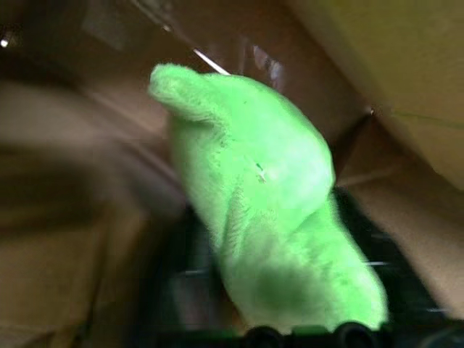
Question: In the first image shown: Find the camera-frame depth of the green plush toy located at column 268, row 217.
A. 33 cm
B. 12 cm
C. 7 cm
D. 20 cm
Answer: C

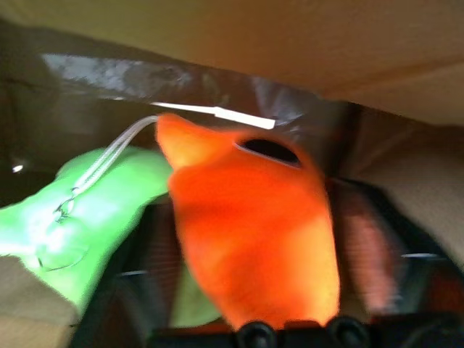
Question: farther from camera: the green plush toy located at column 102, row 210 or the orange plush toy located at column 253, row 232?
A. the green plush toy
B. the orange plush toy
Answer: A

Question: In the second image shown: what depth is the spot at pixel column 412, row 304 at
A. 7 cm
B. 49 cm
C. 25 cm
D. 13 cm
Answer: A

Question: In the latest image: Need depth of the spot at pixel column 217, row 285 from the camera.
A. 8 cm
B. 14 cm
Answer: A

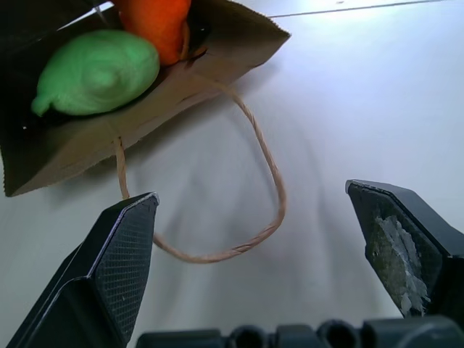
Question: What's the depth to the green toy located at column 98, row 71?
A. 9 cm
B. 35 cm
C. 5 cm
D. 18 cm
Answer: D

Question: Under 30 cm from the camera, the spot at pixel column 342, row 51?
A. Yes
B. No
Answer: A

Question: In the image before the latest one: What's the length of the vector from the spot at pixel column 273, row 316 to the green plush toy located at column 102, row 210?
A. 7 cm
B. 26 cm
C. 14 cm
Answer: A

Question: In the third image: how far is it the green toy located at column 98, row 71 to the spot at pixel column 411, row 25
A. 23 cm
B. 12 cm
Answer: A

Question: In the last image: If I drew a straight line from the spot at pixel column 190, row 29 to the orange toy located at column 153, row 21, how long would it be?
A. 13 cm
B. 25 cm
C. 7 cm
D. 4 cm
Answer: D

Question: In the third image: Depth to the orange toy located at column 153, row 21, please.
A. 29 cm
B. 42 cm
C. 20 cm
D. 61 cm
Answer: C

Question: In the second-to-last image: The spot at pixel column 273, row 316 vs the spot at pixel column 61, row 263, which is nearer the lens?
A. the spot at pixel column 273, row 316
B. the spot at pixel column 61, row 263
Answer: A

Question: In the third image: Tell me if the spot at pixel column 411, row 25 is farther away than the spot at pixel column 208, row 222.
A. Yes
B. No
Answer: A

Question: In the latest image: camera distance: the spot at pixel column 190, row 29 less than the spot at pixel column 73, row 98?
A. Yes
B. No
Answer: B

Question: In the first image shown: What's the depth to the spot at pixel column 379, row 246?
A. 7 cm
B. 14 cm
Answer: A

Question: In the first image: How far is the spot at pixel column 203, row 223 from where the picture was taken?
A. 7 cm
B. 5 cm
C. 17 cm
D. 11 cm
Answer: A

